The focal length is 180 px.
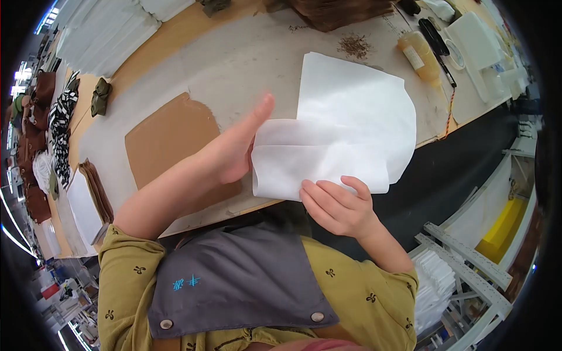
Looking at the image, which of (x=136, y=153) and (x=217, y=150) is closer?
(x=217, y=150)

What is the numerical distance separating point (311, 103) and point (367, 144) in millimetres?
112

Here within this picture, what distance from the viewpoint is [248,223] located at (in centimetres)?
34.5

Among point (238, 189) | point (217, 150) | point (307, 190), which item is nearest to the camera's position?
point (217, 150)

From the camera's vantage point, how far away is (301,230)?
38.8 cm

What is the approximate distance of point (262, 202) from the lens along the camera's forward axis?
30.0 cm

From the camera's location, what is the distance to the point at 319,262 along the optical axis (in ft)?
0.778

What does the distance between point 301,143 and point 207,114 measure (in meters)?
0.170

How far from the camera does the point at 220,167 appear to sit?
21.6cm

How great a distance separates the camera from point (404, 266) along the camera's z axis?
0.877 ft

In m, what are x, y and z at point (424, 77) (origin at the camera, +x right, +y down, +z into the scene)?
(0.307, -0.193, 0.234)

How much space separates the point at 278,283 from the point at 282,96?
10.88 inches

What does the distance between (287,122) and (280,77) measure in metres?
0.091

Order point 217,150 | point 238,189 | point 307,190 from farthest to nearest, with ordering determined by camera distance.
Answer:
point 238,189, point 307,190, point 217,150

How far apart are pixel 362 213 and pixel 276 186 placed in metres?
0.130

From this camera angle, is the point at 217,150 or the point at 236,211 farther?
the point at 236,211

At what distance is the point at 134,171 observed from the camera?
31.3 centimetres

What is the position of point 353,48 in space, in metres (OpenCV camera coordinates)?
(0.148, -0.232, 0.256)

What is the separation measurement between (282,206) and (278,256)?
245mm

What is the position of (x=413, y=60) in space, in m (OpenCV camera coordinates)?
(0.268, -0.214, 0.219)

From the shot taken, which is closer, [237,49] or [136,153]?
[237,49]

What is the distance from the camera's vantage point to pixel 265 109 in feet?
0.615

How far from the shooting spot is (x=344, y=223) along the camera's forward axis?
0.227 metres
